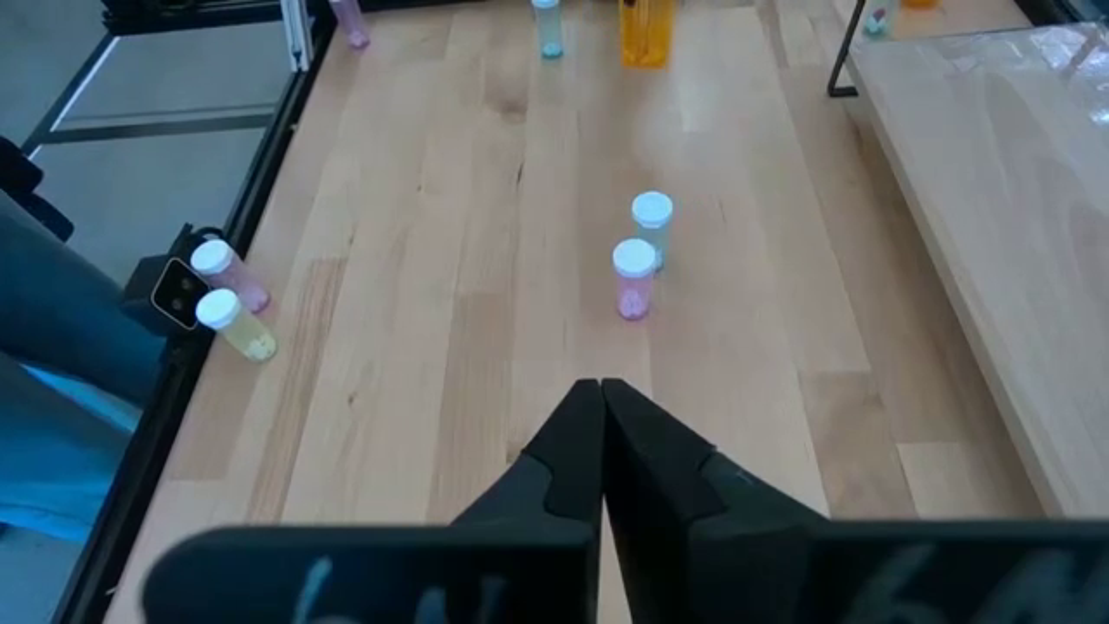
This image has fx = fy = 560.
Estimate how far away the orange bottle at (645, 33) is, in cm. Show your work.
True size ≈ 4.7 cm
Opposite edges: (621, 33), (671, 33)
Size in pixels = 671 − 621 = 50 px
Distance from the camera = focal length × true size ÷ size in pixels = 560 × 4.7 ÷ 50 = 52.6 cm
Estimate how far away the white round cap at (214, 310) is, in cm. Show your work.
True size ≈ 2.6 cm
Opposite edges: (203, 322), (233, 293)
Size in pixels = √((233 − 203)² + (322 − 293)²) = 42 px
Distance from the camera = focal length × true size ÷ size in pixels = 560 × 2.6 ÷ 42 = 34.7 cm
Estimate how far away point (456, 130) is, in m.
0.53
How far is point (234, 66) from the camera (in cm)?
223.2
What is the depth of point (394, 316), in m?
0.42
